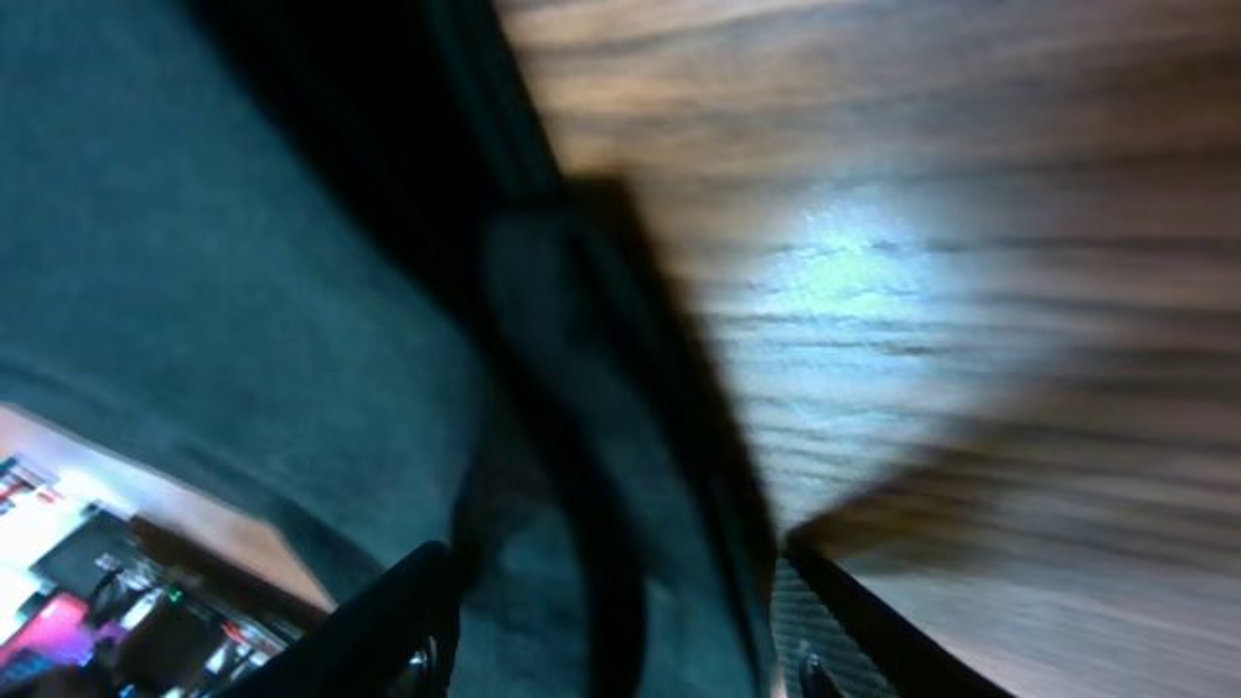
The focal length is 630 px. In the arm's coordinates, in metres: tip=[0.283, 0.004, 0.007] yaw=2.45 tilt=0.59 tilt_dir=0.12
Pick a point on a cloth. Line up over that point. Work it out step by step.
Cloth: pixel (582, 388)
Where the gripper would land: (630, 541)
Error right in the picture ≈ -0.009 m
Error up in the picture ≈ 0.029 m
Picture right, in the arm's axes = (cos(yaw), sin(yaw)) = (cos(2.45), sin(2.45)) = (-0.770, 0.638)
Picture up, in the arm's axes = (-sin(yaw), cos(yaw)) = (-0.638, -0.770)
Move = error right × picture right + error up × picture up = -0.009 × (-0.770, 0.638) + 0.029 × (-0.638, -0.770) = (-0.012, -0.028) m
New position = tip + move = (0.283, 0.004) + (-0.012, -0.028) = (0.271, -0.024) m
Distance to move = √((-0.012)² + (-0.028)²) = 0.030 m
Lined up before moving (within 0.02 m)? 0.030 ≥ 0.02, so no
